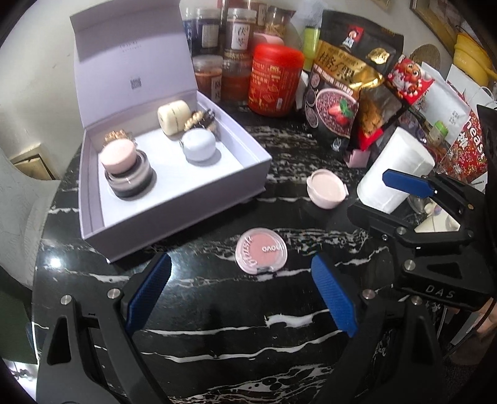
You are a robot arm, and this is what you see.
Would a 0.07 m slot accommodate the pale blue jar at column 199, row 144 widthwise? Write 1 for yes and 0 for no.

1

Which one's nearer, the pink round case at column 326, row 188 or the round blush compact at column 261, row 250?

the round blush compact

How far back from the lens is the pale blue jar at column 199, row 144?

about 24.8 cm

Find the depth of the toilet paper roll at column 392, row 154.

about 19.5 cm

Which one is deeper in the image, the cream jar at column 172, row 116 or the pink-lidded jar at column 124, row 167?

the cream jar

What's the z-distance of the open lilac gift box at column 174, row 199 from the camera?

about 16.9 cm

